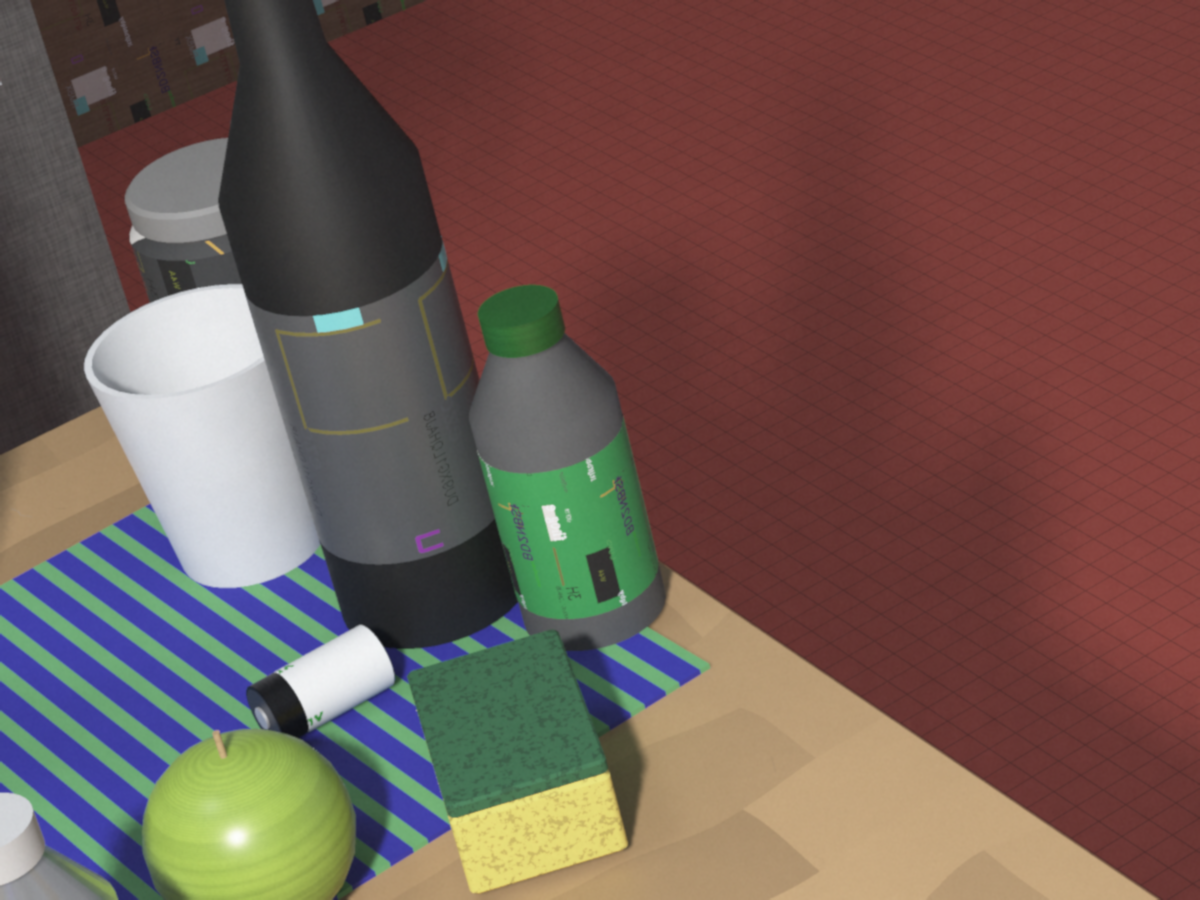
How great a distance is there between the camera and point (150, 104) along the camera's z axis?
404.2 cm

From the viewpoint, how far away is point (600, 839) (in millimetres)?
1197

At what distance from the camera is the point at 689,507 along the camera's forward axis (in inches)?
121.71

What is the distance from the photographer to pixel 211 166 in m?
1.48

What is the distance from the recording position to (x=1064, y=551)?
2.91 metres

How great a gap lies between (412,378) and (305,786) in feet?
0.58

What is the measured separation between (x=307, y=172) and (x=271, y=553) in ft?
0.69

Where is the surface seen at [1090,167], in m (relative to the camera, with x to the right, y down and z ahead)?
(0.489, -0.282, 3.468)

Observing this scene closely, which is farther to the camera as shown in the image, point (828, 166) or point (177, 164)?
point (828, 166)

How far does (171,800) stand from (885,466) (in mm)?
1948

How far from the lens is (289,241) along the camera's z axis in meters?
1.25

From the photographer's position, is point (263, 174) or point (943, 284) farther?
point (943, 284)

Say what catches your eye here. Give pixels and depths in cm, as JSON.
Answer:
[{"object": "bottle", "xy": [562, 477], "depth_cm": 127.1}, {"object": "sponge", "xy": [517, 761], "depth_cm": 119.2}]

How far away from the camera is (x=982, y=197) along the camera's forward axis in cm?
346.3

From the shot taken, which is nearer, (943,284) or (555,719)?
(555,719)

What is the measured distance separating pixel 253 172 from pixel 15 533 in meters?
0.30

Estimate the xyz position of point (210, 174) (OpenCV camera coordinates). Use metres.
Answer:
(-0.165, -0.117, 1.473)

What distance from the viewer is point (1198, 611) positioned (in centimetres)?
280.1
